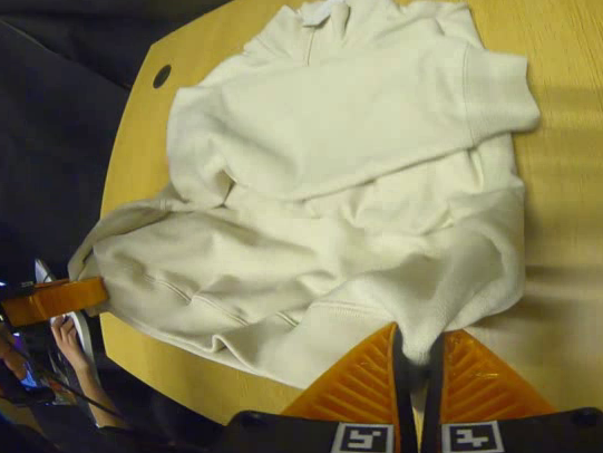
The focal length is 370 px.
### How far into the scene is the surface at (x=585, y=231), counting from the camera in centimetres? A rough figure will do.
~21 cm.

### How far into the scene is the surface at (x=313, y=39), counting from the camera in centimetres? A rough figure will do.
~41 cm.

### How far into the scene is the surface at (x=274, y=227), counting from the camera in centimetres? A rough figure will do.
~37 cm.

